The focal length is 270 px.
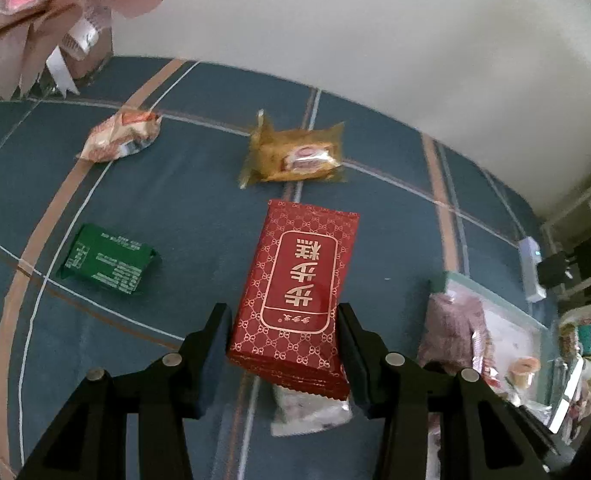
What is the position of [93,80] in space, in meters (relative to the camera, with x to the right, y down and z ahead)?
(-0.312, -0.254, 0.266)

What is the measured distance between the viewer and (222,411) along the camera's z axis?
160 mm

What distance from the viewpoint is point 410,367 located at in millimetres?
71

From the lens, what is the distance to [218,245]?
0.714ft

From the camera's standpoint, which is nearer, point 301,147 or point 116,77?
point 301,147

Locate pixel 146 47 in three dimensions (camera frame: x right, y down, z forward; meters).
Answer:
(-0.245, -0.329, 0.305)

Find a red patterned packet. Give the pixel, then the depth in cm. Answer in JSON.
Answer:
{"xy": [299, 287], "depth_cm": 11.5}

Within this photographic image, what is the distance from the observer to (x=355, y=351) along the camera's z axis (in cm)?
8.4

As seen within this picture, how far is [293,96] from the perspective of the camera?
13.60 inches

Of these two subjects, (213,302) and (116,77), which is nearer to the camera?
(213,302)

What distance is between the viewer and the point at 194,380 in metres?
0.067

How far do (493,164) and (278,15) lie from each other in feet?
1.610

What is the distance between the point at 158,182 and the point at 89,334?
0.503ft

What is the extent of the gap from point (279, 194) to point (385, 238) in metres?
0.121

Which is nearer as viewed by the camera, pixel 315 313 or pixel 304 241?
pixel 315 313

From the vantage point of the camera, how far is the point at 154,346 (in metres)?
0.167

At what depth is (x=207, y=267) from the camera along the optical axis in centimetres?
20.6

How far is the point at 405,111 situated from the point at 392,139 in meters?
0.079
